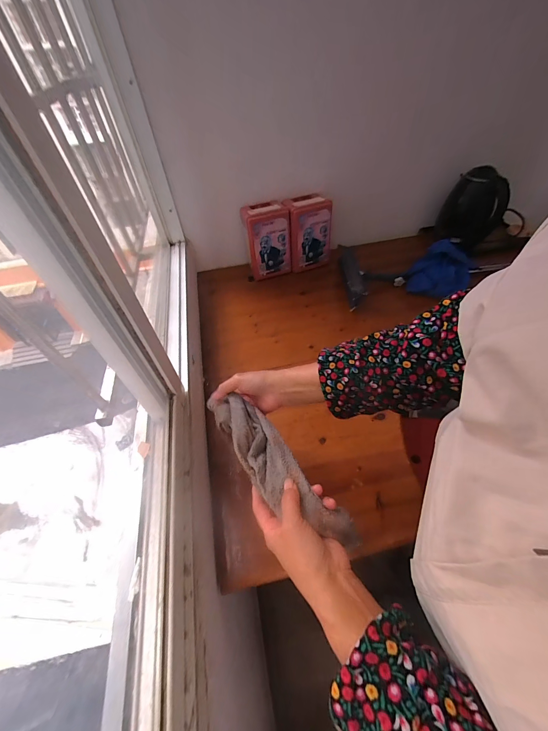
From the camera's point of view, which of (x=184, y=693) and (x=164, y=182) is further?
(x=164, y=182)

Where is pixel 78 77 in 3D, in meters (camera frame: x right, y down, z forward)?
(-0.502, -0.740, 0.733)

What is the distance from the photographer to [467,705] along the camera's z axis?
0.669 ft

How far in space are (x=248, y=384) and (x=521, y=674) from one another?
35.2 cm

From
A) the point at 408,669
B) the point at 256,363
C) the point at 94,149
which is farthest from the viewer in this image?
the point at 94,149

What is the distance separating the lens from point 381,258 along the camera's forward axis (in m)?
1.050

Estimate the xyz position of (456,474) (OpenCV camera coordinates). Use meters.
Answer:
(0.132, 0.079, 0.207)

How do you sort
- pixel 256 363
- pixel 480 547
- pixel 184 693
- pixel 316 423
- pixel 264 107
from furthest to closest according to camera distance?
pixel 256 363 > pixel 316 423 > pixel 264 107 > pixel 184 693 > pixel 480 547

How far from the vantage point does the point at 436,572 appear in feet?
0.665

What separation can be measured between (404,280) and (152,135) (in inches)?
33.55

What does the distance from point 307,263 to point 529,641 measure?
102.0 cm

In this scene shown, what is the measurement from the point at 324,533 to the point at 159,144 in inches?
39.64

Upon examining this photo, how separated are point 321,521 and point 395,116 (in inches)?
35.34

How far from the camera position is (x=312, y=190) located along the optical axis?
3.140 ft

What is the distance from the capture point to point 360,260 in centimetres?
103.2

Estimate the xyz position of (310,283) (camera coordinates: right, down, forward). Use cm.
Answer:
(12.9, -29.1, 100.9)

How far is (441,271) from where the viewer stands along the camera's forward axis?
0.896 meters

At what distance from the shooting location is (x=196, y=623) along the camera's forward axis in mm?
355

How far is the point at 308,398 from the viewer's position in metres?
0.421

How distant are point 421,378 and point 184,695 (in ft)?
1.423

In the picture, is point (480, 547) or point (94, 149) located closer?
point (480, 547)

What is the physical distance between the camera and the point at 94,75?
27.95 inches

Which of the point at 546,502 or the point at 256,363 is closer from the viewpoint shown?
the point at 546,502
